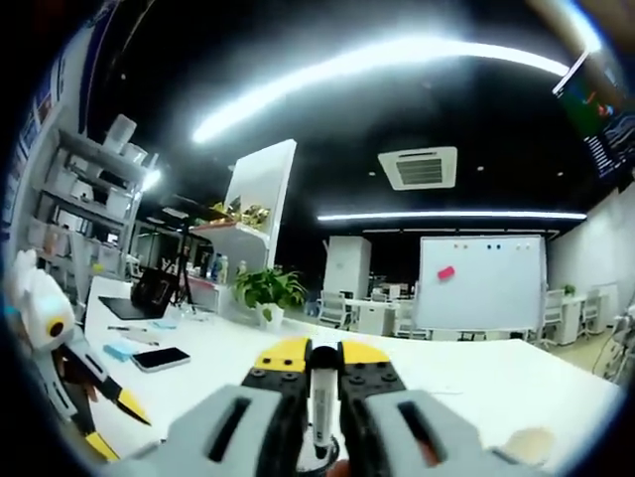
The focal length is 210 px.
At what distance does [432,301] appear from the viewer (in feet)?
3.708

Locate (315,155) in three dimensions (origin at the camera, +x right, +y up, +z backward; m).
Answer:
(-0.161, 1.143, -2.722)

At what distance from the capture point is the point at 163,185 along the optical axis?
355.5 cm

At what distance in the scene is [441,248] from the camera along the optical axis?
46.65 inches

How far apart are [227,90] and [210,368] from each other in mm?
2458

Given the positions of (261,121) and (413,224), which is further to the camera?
(413,224)

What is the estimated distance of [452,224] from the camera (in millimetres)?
4397

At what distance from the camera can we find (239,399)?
0.047 meters

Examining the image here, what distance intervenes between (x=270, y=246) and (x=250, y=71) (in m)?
1.725

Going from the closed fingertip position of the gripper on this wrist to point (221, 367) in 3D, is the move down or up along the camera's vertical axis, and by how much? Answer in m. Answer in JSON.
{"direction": "down", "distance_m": 0.281}

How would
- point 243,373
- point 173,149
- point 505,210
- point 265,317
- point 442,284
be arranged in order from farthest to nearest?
1. point 505,210
2. point 173,149
3. point 442,284
4. point 265,317
5. point 243,373

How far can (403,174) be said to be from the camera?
2520 mm

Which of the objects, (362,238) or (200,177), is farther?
(362,238)

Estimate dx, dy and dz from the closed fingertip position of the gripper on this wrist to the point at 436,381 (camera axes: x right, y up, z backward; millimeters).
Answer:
(295, -344, -297)

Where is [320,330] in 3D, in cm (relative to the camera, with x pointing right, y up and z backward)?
(-3.2, -51.2, -108.8)

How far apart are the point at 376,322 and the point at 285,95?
319.4cm

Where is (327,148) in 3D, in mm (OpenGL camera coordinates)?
(15, 1172, -2552)

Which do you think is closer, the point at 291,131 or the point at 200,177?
the point at 291,131

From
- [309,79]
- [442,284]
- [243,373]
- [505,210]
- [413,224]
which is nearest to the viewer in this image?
[243,373]

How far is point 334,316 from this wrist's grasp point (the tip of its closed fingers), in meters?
3.432

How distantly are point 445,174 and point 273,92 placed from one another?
2.255 m

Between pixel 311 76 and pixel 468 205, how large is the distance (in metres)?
3.465

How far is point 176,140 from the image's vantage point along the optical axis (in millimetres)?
2410

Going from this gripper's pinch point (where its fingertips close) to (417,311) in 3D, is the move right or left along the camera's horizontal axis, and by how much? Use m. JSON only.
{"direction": "right", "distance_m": 0.552}

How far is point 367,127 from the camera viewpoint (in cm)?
207.7

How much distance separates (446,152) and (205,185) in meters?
4.233

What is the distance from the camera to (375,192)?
3.491 meters
